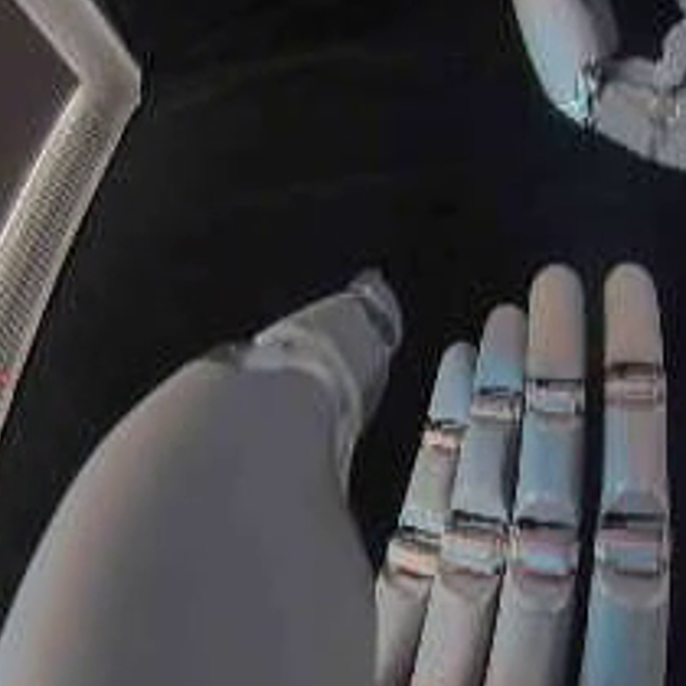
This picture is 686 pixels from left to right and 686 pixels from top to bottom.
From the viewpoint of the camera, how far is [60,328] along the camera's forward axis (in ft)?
3.33

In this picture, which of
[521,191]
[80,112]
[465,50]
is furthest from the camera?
[80,112]

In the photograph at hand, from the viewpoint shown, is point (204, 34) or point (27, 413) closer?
point (27, 413)

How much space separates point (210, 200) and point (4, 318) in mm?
609

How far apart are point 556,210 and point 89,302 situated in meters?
1.03

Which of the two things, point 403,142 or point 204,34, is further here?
point 204,34

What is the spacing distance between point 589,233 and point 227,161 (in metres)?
0.80

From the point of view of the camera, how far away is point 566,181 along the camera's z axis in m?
0.70

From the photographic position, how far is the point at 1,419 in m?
0.94

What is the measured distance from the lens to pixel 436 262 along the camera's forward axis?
732 mm

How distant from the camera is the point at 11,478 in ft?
2.84

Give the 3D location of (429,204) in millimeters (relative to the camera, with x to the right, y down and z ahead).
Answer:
(153, -201, 788)

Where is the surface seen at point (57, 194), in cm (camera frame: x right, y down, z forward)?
(-81.4, -37.8, 112.9)

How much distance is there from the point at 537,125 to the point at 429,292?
0.35 metres

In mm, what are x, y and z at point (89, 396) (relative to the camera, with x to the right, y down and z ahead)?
(-551, 78, 878)

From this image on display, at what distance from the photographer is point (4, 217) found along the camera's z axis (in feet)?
3.35

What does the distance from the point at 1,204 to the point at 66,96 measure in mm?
361

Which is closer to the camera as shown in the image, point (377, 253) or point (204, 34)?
point (377, 253)

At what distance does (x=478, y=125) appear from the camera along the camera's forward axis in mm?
825

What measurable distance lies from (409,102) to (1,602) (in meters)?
1.25

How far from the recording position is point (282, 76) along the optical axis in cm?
113.1

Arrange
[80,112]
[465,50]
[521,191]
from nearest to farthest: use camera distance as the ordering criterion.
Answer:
[521,191]
[465,50]
[80,112]

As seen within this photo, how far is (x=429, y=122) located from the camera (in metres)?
0.87
